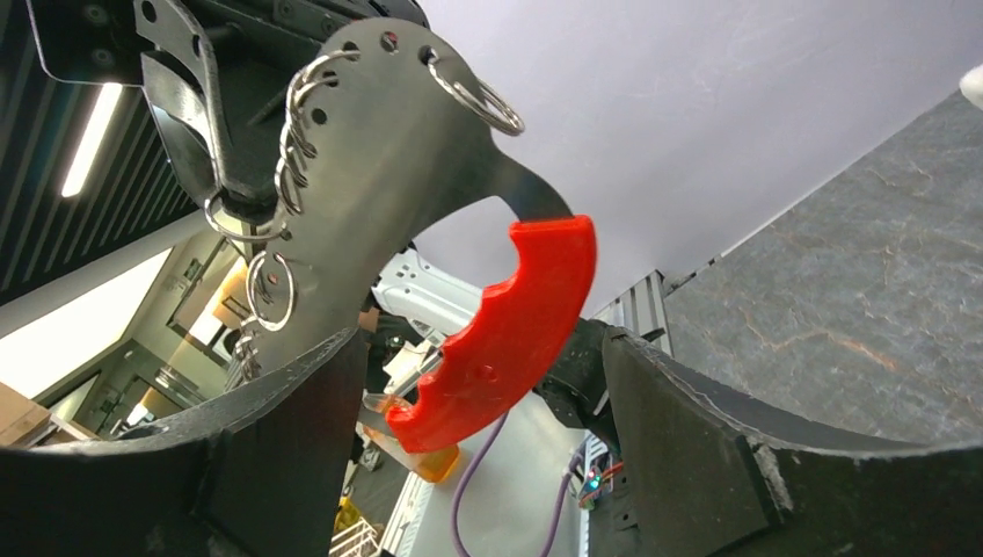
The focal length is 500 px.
**Question:** Relative to my gripper, is the thin silvery metal plate at (407, 163) on the left or the right?
**Answer:** Left, no doubt.

**Question:** How much more must the gripper move forward for its fingers to be level with the thin silvery metal plate at (407, 163)?
**Answer:** About 29 mm, forward only.

